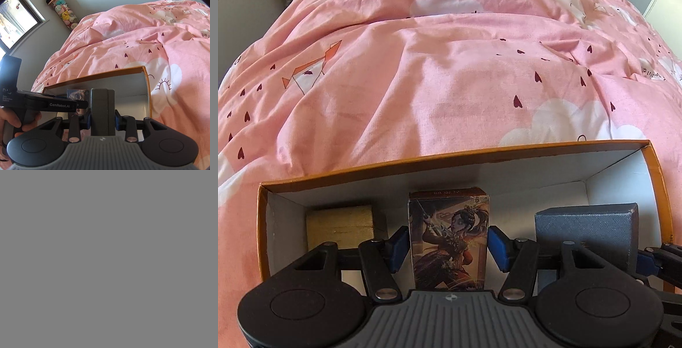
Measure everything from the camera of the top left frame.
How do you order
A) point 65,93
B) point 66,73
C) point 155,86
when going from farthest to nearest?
point 66,73 > point 65,93 > point 155,86

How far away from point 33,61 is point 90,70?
4.287 ft

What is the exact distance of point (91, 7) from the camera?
1354 millimetres

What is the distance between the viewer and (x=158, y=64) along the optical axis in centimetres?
24.5

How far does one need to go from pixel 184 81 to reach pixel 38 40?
67.82 inches

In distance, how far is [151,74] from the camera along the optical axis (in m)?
0.25

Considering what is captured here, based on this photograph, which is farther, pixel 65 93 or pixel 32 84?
pixel 32 84

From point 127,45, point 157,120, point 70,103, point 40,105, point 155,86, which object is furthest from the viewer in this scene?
point 127,45

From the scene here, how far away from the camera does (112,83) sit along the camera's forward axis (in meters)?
0.22

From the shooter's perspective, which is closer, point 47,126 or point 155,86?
point 47,126

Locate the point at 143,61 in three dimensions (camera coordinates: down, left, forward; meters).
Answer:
(-0.077, -0.116, 0.263)

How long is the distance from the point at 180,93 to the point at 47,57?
1667 millimetres

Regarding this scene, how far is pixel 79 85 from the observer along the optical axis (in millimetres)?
241

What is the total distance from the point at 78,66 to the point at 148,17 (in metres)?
0.41

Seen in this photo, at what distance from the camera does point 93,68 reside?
0.33m

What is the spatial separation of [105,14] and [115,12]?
74 mm

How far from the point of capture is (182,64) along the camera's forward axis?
164 millimetres

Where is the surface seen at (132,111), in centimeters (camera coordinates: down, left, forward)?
(5.8, -7.4, 23.9)

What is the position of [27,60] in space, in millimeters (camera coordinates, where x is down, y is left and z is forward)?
(-398, 1076, 1046)

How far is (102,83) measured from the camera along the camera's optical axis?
8.75 inches

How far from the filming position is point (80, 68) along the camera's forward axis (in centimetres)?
37.7

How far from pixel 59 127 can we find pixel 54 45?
1.77 meters

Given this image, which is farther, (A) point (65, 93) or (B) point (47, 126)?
(A) point (65, 93)
